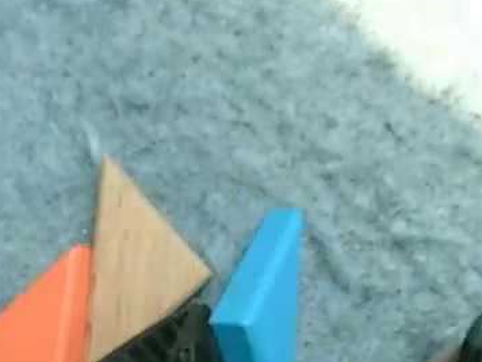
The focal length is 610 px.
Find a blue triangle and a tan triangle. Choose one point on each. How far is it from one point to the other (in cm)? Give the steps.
Blue triangle: pixel (253, 322), depth ≈ 10.8 cm
Tan triangle: pixel (148, 271), depth ≈ 12.2 cm
Difference in the image plane ≈ 2.2 cm
Depth difference = 12.2 − 10.8 = 1.4 cm
Total distance = √(difference in the image plane² + depth difference²) = √(2.2² + 1.4²) = 2.6 cm
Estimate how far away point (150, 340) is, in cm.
11.1
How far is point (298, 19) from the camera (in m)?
0.137
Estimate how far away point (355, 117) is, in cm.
13.4
